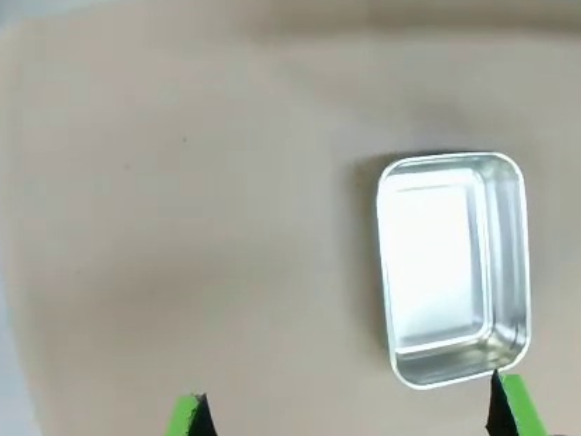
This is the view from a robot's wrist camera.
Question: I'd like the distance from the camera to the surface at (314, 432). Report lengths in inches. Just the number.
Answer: 16.9

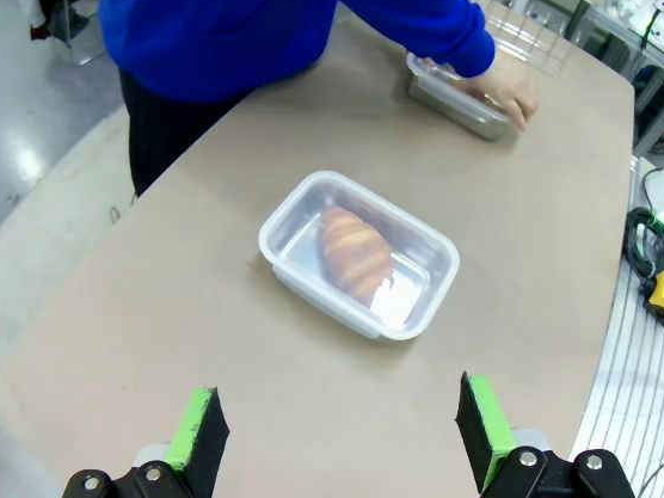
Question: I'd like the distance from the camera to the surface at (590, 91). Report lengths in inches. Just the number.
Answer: 29.7

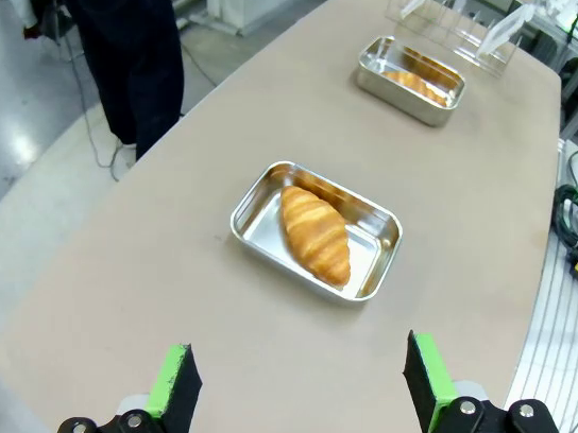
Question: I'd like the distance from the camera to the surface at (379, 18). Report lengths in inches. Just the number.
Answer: 31.0

